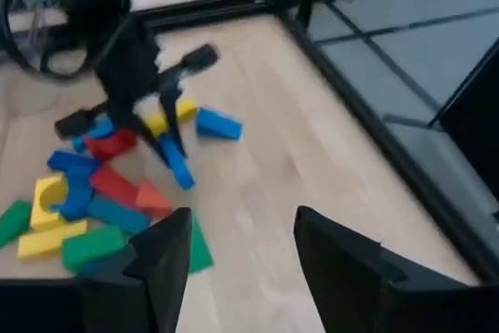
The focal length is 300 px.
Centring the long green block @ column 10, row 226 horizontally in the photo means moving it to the right.
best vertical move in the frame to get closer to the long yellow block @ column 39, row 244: down
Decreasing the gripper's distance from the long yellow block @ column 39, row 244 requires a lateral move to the left.
